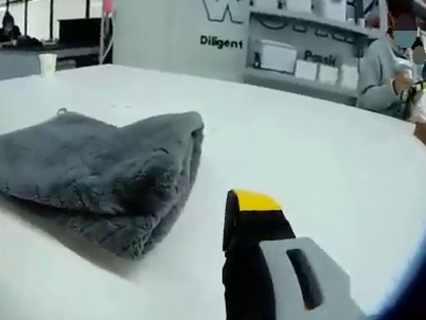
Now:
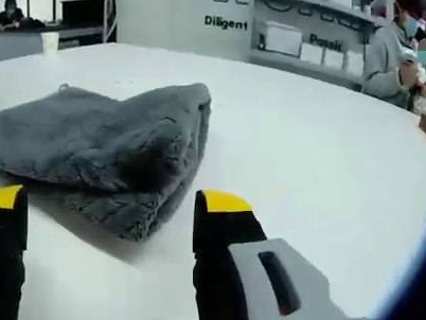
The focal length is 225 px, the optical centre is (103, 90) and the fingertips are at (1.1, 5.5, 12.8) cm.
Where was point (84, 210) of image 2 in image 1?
[84, 231]
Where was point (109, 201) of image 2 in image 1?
[108, 224]
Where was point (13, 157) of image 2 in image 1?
[16, 181]
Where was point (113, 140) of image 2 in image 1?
[111, 168]
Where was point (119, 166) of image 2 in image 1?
[117, 194]
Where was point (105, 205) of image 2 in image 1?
[104, 227]
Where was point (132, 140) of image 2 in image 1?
[129, 169]
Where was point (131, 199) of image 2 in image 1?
[128, 222]
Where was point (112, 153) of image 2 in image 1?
[110, 180]
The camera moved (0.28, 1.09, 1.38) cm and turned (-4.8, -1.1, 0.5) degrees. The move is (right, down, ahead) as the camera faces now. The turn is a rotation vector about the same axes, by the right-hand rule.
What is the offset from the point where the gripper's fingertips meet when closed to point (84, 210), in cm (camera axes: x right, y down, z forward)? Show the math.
In image 1: (84, 231)
Lens distortion: too large to triangulate
Estimated depth ≈ 13.8 cm
Right of the camera ≈ -1.3 cm
Down from the camera ≈ 8.2 cm
Offset = (right, down, depth) - fingertips = (-1.3, 8.2, 13.8) - (1.1, 5.5, 12.8) = (-2.4, 2.7, 1.0) cm
Would the fingertips close on that exact spot? no
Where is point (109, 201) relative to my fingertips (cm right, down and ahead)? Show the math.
In image 1: (108, 224)
Lens distortion: too large to triangulate
Estimated depth ≈ 13.4 cm
Right of the camera ≈ 0.4 cm
Down from the camera ≈ 7.3 cm
Offset = (right, down, depth) - fingertips = (0.4, 7.3, 13.4) - (1.1, 5.5, 12.8) = (-0.7, 1.8, 0.6) cm
Would the fingertips close on that exact spot? maybe
